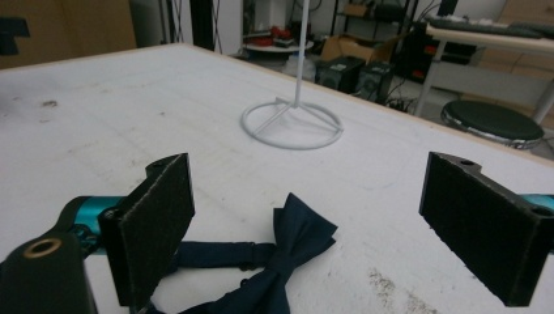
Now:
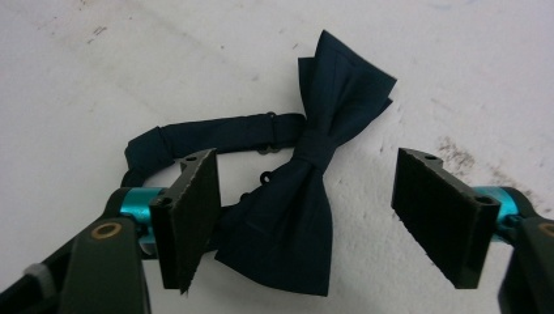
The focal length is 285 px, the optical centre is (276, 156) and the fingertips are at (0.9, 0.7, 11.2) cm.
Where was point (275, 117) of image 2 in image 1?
[254, 245]
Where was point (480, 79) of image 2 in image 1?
[394, 232]
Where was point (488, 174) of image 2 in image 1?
[405, 296]
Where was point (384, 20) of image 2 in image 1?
[331, 192]
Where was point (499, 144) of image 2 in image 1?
[411, 275]
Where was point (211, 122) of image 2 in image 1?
[207, 243]
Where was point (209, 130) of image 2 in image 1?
[207, 248]
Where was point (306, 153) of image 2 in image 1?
[274, 265]
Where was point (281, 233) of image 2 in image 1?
out of view
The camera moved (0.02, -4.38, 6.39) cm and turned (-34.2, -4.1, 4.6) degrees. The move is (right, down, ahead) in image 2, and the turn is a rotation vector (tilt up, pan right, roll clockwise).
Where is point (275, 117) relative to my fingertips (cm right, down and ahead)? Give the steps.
Same point in image 1: (254, 245)
Lens distortion: small
Corrected for the turn = (254, 245) rotated by (34.2, 4.1, -4.6) degrees = (275, 70)
Parallax in y = 70 - 117 = -47 px
Pixels from centre = 70 - 156 = -86 px
Depth = (focal length × move down - pixels from centre × move ahead) / parallax = (285 × (-4.38) - (-86) × 6.39) / (-47) = (-1248.3 - (-549.54)) / (-47) = -698.76 / (-47) = 14.9 cm
Right of the camera = (x - centre x) × depth / focal length = (275 - 276) × 14.9 / 285 = -0.1 cm
Down from the camera = (y - centre y) × depth / focal length = (117 - 156) × 14.9 / 285 = -2.0 cm
Offset = (right, down, depth) - fingertips = (-0.1, -2.0, 14.9) - (0.9, 0.7, 11.2) = (-1.0, -2.7, 3.7) cm
Would closing now pinch that exact spot? no
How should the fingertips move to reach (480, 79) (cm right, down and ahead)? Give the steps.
Same point in image 1: (394, 232)
Lens distortion: small
Corrected for the turn = (394, 232) rotated by (34.2, 4.1, -4.6) degrees = (423, 44)
Parallax in x = 423 - 480 = -57 px
Pixels from centre = 423 - 276 = 147 px
Depth = (focal length × move right - pixels from centre × move ahead) / parallax = (285 × 0.02 - 147 × 6.39) / (-57) = (5.7 - 939.33) / (-57) = -933.63 / (-57) = 16.4 cm
Right of the camera = (x - centre x) × depth / focal length = (480 - 276) × 16.4 / 285 = 11.7 cm
Down from the camera = (y - centre y) × depth / focal length = (79 - 156) × 16.4 / 285 = -4.4 cm
Offset = (right, down, depth) - fingertips = (11.7, -4.4, 16.4) - (0.9, 0.7, 11.2) = (10.8, -5.1, 5.2) cm
Would closing now pinch that exact spot? no
